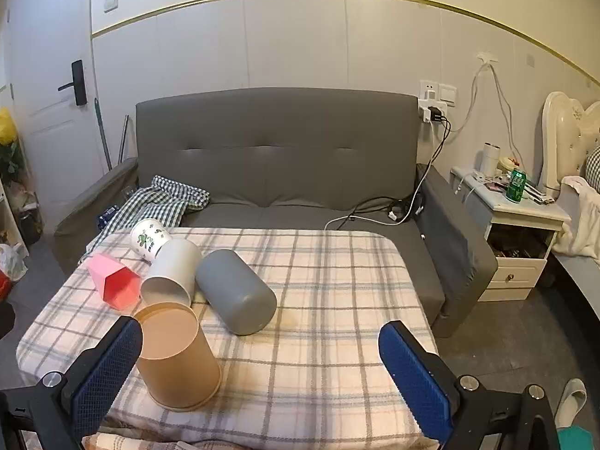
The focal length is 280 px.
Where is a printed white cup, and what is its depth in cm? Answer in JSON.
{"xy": [149, 239], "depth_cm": 42.9}
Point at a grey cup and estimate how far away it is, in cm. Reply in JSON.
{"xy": [237, 293], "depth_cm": 31.6}
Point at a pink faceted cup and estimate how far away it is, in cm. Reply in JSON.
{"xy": [115, 281], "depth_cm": 36.9}
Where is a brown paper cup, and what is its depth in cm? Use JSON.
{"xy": [177, 362], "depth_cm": 21.7}
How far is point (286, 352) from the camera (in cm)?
31.1
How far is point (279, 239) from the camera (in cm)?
51.9
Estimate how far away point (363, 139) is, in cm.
93.8
